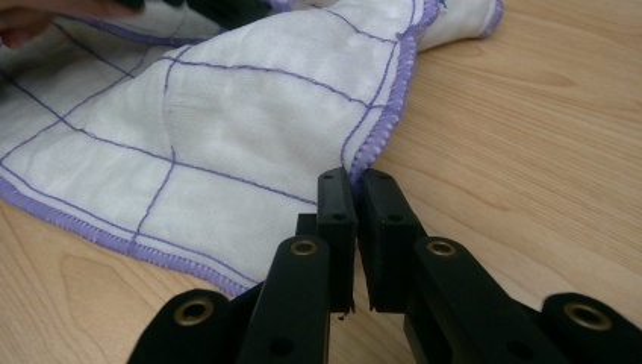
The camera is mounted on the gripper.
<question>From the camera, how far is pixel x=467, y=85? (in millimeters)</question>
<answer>approximately 183 millimetres</answer>
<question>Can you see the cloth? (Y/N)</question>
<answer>Y</answer>
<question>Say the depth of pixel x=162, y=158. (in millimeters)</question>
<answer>approximately 162 millimetres</answer>
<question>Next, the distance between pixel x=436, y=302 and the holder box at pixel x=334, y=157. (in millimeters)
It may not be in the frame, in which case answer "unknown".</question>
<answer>unknown</answer>
